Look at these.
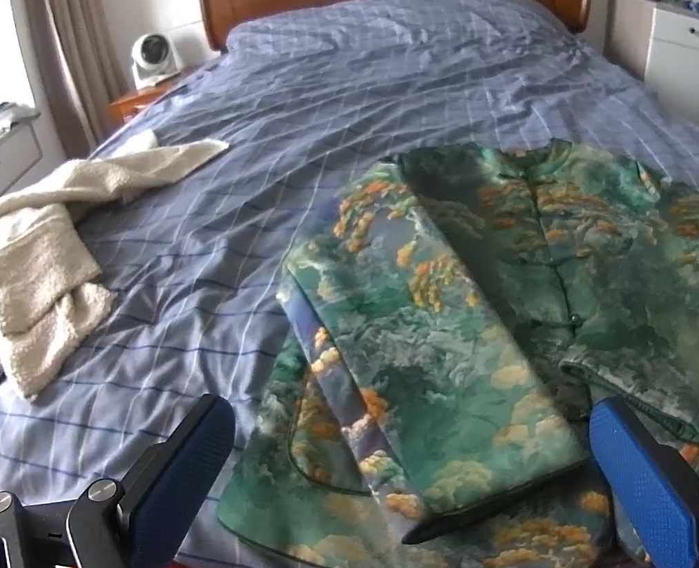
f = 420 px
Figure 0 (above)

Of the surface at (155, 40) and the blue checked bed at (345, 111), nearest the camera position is the blue checked bed at (345, 111).
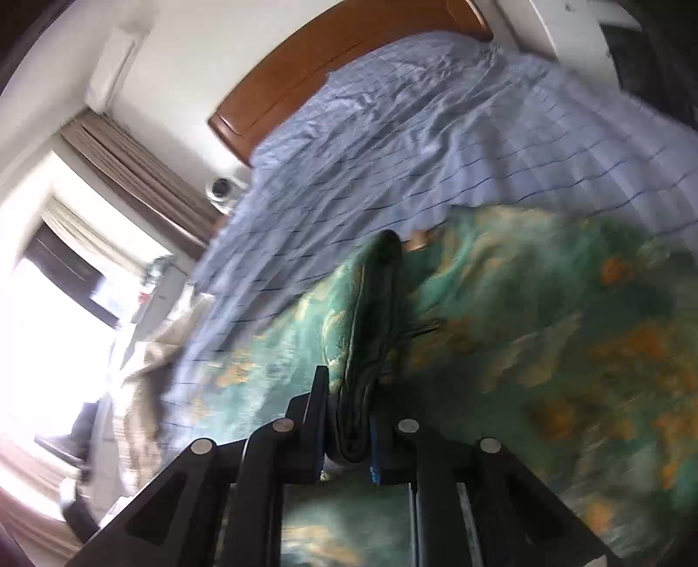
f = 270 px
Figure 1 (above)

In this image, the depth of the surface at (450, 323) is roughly 0.185 meters.
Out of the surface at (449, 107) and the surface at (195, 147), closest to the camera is the surface at (449, 107).
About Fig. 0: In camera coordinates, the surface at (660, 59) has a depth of 1.259 meters.
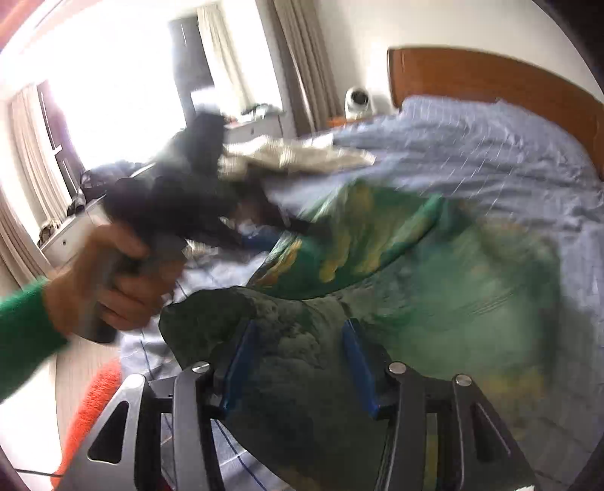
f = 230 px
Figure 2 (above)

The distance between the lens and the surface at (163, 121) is 1.886 meters.
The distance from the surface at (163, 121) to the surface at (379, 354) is 2.804 meters.
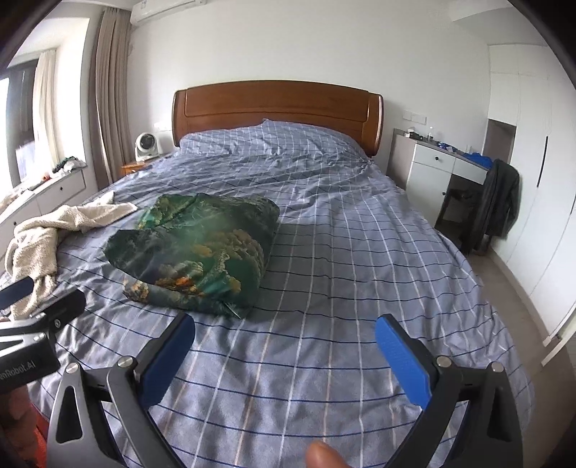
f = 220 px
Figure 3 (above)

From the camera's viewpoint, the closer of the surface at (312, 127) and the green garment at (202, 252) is the green garment at (202, 252).
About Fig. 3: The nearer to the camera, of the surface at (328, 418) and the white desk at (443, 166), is the surface at (328, 418).
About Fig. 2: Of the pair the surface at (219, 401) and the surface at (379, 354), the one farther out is the surface at (379, 354).
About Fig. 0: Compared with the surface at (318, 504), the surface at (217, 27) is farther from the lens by 1.461 meters.
